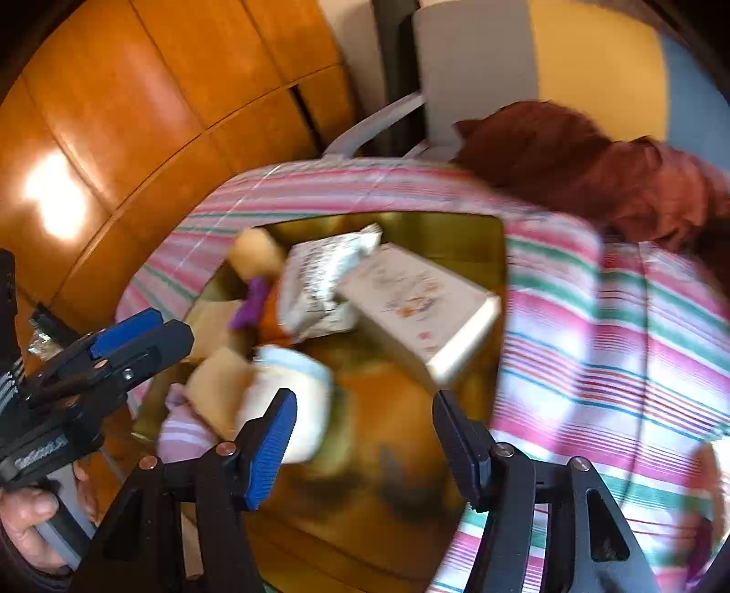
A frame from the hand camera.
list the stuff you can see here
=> a gold-brown bin, a pale box, a shiny crinkly packet, some tan blocks, a white rolled-up item, a striped cover, a dark red cloth, wood panels, a hand and black grippers.
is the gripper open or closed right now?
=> it's open, with a wide gap between the fingers.
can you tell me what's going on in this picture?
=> a black gripper with blue pads is held over a shiny gold-brown bin of assorted items, which sits on a bed or couch with a striped cover.
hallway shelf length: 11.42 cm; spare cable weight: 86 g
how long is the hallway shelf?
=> 11.42 cm
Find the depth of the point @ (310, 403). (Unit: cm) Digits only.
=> 16.7
